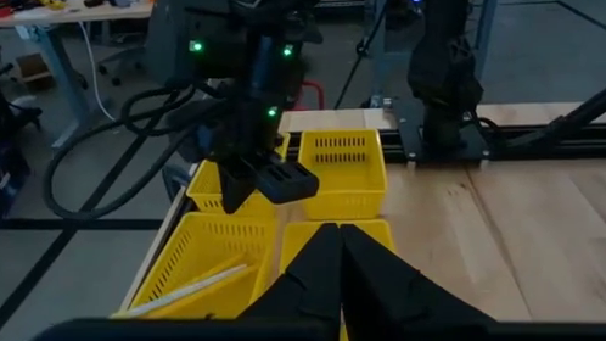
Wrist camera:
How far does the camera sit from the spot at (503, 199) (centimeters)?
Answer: 52.1 centimeters
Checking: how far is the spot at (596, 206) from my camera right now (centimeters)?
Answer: 49.6 centimeters
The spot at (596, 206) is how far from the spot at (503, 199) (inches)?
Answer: 4.5 inches
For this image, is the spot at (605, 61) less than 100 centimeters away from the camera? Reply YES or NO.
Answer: NO
